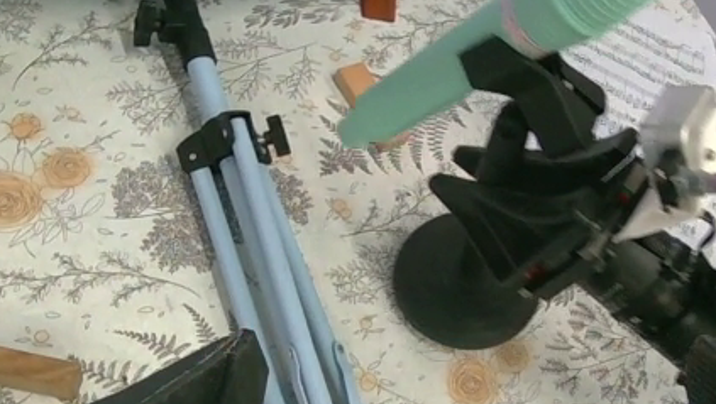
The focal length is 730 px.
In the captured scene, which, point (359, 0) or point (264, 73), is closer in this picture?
point (264, 73)

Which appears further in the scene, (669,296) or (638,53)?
(638,53)

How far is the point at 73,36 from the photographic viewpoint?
0.564 m

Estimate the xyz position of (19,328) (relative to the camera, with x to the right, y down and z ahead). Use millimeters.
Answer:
(-195, 75, 458)

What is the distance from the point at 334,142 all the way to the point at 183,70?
0.388 ft

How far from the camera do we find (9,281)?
0.470m

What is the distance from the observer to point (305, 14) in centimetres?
63.4

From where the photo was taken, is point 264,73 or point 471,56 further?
point 264,73

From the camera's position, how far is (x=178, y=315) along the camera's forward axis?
485 mm

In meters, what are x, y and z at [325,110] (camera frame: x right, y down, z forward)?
(-0.022, -0.071, 0.593)

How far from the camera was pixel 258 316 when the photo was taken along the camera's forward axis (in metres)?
0.486

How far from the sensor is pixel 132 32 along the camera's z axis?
0.579 m

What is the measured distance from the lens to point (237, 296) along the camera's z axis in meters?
0.481

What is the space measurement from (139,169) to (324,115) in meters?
0.144

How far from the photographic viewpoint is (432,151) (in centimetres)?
60.2

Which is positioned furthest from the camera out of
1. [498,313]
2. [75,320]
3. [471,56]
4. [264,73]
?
[264,73]

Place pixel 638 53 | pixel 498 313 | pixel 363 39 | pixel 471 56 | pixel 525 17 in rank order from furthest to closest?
pixel 638 53 > pixel 363 39 > pixel 498 313 > pixel 471 56 > pixel 525 17

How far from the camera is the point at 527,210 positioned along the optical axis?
0.383 meters

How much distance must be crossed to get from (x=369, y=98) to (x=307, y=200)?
16.8cm

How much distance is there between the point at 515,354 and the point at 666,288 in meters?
0.183

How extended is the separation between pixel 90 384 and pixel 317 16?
1.130ft

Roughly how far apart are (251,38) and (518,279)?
1.023ft

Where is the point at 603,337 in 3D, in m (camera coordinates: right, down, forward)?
(0.198, 0.109, 0.560)
